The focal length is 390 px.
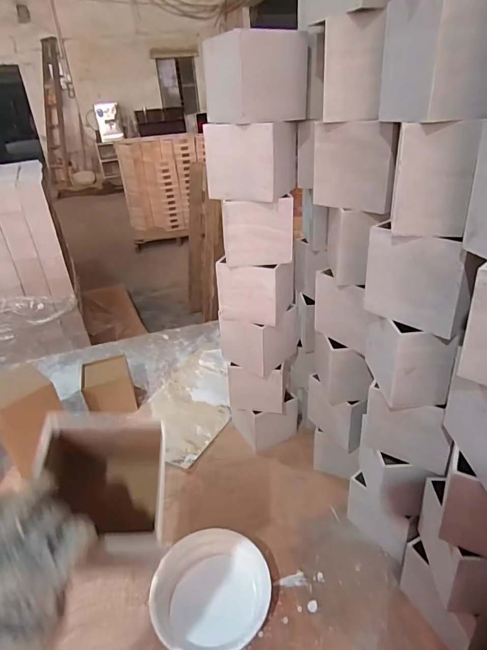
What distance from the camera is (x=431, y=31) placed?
0.335 m

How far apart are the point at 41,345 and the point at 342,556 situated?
1.808 metres

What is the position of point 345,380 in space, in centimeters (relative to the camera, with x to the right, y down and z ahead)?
(16.6, 8.9, 63.5)

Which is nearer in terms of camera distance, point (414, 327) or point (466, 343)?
point (466, 343)

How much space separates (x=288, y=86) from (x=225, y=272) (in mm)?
296

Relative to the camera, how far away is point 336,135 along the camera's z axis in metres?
0.511

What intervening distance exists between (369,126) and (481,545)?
49.5cm

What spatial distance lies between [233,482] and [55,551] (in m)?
0.539

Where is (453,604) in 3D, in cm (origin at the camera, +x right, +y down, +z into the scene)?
(24.7, 32.9, 46.1)

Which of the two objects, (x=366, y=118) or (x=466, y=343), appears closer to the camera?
(x=466, y=343)

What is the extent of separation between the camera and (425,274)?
0.425 meters

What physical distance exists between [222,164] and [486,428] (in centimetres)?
48.4

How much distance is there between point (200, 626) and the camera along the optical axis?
557 mm

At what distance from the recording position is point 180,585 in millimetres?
597

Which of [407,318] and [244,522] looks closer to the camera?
[407,318]

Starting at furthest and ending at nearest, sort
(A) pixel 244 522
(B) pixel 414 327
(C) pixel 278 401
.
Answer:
(C) pixel 278 401 > (A) pixel 244 522 > (B) pixel 414 327

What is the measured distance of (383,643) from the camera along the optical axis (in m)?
0.542

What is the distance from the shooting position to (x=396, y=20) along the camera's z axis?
39.2 cm

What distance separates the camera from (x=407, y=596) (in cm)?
59.1

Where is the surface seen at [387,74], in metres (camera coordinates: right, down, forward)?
(0.156, -0.271, 0.425)

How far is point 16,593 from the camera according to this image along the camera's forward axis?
247 millimetres

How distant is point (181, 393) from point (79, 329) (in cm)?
121.1

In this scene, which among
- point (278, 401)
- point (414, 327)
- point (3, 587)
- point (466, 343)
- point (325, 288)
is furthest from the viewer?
point (278, 401)
